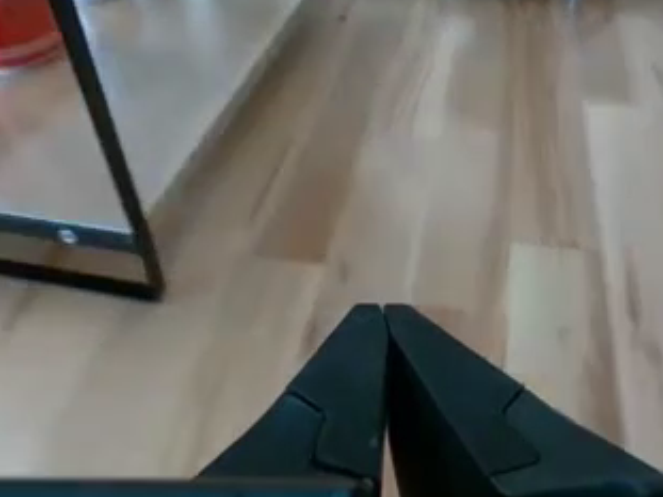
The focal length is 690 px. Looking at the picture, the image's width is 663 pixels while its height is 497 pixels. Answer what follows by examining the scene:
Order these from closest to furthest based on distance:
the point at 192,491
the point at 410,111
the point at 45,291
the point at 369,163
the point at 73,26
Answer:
the point at 192,491 < the point at 73,26 < the point at 45,291 < the point at 369,163 < the point at 410,111

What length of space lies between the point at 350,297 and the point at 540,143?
16.7cm

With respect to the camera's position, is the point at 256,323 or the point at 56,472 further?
the point at 256,323

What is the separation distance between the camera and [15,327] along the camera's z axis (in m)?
0.32

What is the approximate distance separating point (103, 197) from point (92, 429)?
10.4 cm

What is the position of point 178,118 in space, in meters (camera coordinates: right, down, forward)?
(-0.082, -0.070, 0.367)

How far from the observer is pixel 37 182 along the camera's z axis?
0.33 meters

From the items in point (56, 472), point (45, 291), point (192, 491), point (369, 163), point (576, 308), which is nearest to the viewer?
point (192, 491)

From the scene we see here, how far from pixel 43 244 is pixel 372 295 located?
0.578 ft

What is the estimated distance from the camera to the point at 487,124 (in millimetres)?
431

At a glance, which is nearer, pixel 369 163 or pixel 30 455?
pixel 30 455

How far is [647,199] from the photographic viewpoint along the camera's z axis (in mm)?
370

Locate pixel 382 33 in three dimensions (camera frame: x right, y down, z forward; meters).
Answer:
(0.040, -0.169, 0.534)

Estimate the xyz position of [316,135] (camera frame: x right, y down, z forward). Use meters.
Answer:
(-0.010, -0.071, 0.432)

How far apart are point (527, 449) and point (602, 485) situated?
0.86 inches

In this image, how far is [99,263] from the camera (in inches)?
13.73

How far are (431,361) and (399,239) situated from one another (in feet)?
0.90

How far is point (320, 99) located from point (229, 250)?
0.510 feet

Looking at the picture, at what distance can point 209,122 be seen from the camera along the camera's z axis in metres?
0.36

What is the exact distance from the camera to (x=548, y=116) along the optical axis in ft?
1.42

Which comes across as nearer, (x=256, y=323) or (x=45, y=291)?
(x=256, y=323)

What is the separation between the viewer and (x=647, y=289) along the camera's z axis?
0.32 metres

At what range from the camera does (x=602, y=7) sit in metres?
0.55
